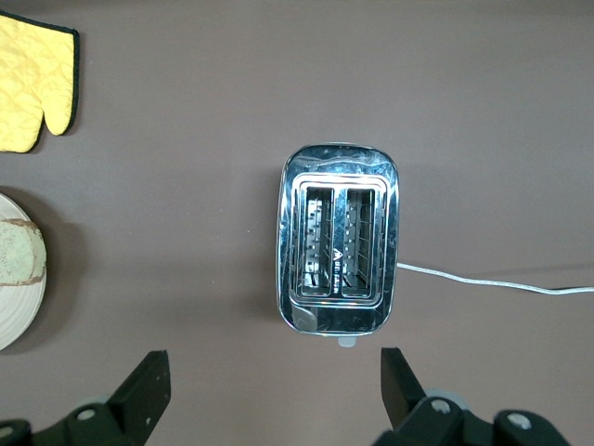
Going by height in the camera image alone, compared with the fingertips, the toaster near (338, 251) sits higher.
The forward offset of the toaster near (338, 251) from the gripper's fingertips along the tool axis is 303 mm.
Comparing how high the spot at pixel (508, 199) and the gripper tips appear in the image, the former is higher.
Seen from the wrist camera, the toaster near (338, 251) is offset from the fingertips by 64 mm right.
